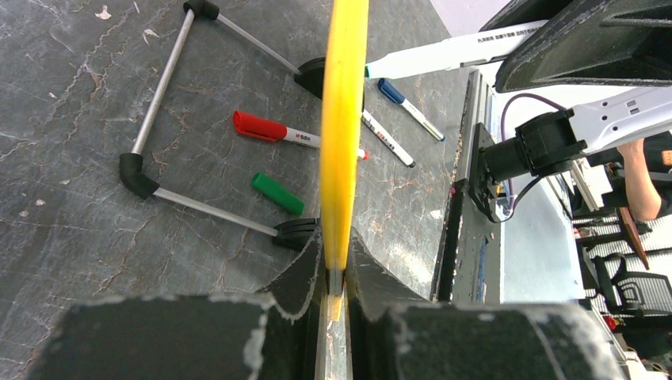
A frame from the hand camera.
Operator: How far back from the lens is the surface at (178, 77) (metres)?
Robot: About 0.222 metres.
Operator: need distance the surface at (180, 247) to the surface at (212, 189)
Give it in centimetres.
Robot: Looks like 4.2 centimetres.
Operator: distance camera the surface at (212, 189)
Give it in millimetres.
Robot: Maybe 215 millimetres.
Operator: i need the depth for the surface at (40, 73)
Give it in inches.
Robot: It's about 6.6 inches away.
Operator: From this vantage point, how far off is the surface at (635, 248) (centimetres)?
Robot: The surface at (635, 248) sits about 294.3 centimetres away.
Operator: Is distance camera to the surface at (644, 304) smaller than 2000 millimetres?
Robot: No.
